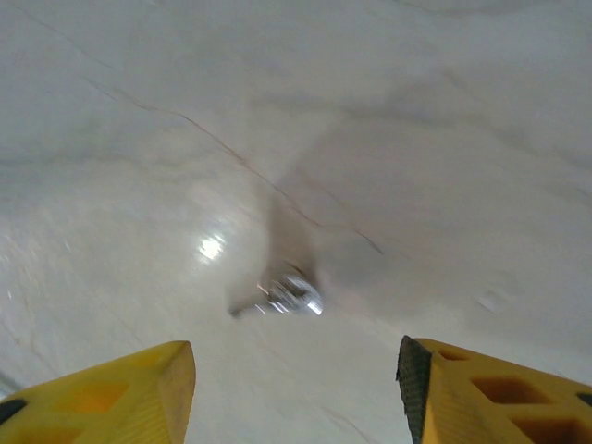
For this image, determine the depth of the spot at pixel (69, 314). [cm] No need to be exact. 15 cm
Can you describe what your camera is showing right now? A small, shiny silvery object lies on a pale, glossy marble-like surface with thin veins, between two yellow gripper fingers with dark tips.
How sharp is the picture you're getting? Rather blurry
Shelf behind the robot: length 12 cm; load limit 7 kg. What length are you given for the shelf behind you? 12 cm
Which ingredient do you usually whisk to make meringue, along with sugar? Egg whites
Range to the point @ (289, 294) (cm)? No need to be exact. 13 cm
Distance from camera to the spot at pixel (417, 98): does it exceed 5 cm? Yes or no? yes
